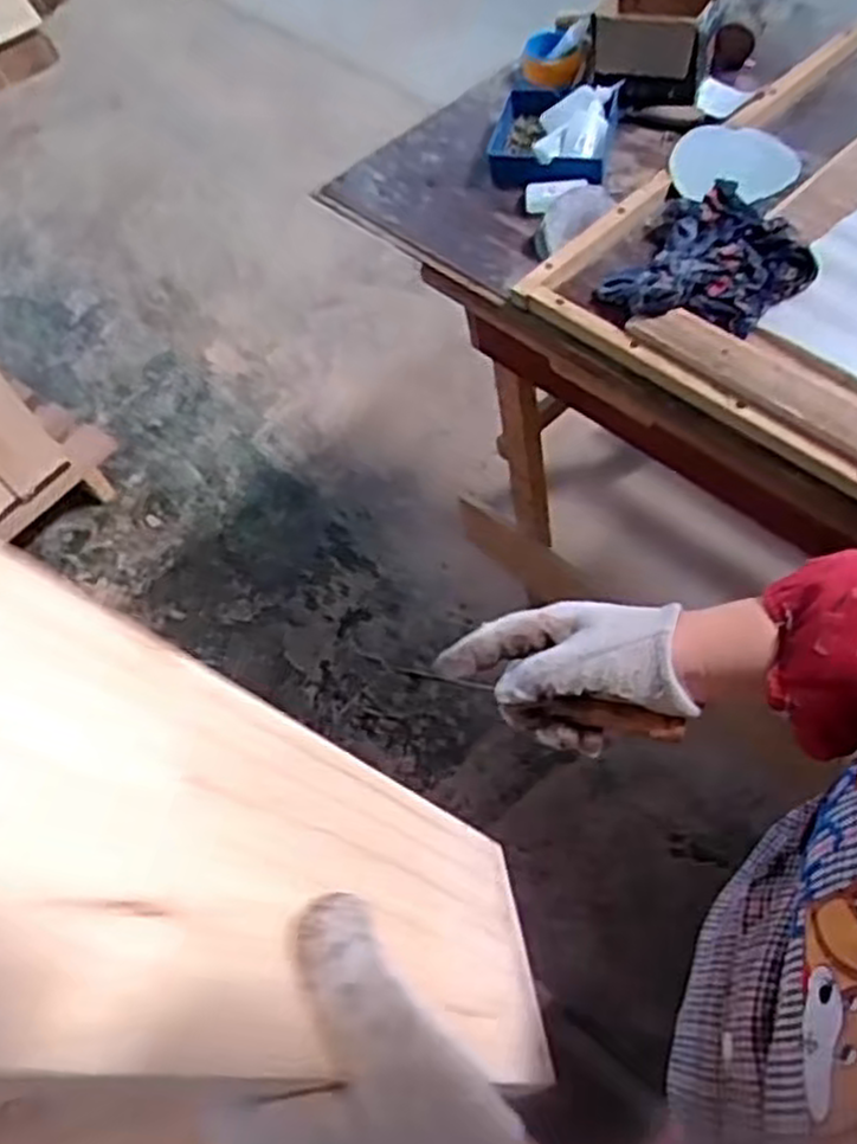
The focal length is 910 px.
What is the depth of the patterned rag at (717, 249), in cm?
97.5
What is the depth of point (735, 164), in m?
1.06
